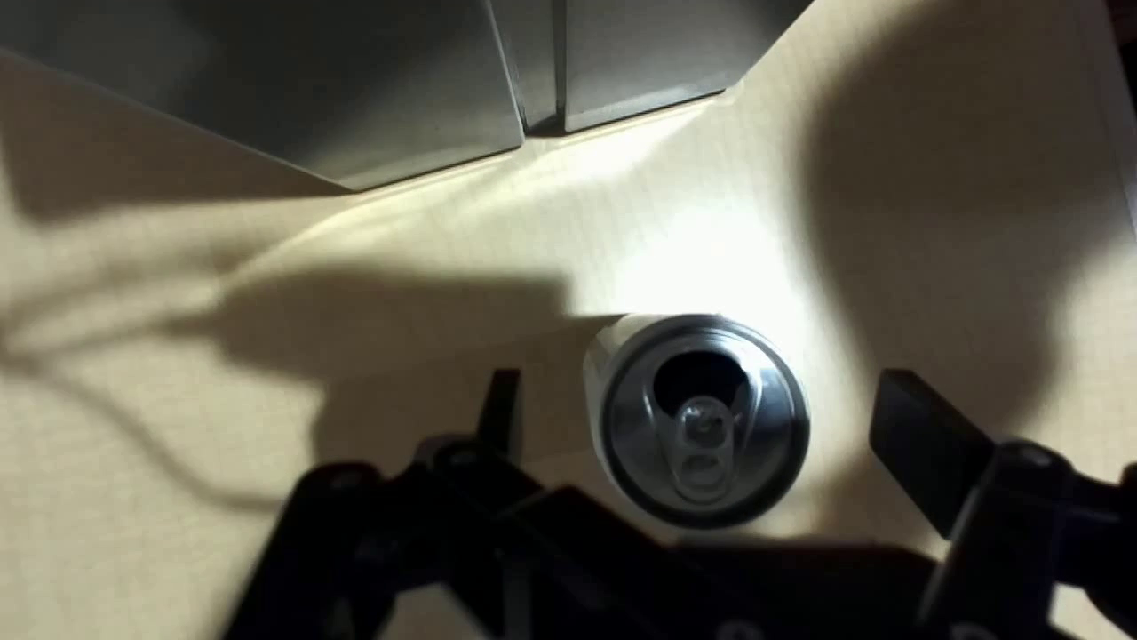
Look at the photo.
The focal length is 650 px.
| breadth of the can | 5.6cm |
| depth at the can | 16.8cm |
